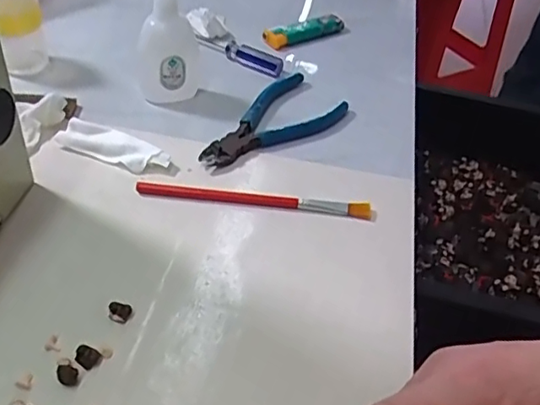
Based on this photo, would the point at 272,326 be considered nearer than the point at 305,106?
Yes

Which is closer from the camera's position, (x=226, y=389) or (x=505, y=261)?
(x=226, y=389)

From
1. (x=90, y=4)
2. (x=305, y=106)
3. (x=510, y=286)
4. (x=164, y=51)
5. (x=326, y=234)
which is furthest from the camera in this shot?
(x=510, y=286)

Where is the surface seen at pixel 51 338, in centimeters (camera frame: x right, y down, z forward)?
(-10.4, 6.5, 27.4)

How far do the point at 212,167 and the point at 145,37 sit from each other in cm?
10.5

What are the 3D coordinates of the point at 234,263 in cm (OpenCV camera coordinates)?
(-1.9, 3.4, 31.9)

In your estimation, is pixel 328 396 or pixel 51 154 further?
pixel 51 154

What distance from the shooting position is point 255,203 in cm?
35.2

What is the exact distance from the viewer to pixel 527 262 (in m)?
0.713

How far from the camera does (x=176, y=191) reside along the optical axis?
350 millimetres

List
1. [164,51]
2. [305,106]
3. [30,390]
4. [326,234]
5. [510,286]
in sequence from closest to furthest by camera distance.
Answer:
1. [30,390]
2. [326,234]
3. [164,51]
4. [305,106]
5. [510,286]

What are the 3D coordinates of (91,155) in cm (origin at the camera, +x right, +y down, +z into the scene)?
(-11.5, -3.0, 37.1)

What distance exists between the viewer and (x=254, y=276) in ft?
1.030

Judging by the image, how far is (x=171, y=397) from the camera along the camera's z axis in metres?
0.260

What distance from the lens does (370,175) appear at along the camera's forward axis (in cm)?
38.5

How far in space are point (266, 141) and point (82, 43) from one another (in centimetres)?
20.4

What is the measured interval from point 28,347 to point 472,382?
7.98 inches

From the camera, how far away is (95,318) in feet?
0.935

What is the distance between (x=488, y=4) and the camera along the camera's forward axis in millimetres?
1413

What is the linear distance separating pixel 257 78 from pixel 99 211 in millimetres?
181

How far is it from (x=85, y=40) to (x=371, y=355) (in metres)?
0.362

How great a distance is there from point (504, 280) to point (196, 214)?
18.38 inches

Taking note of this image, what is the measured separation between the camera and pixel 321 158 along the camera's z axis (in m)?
0.393
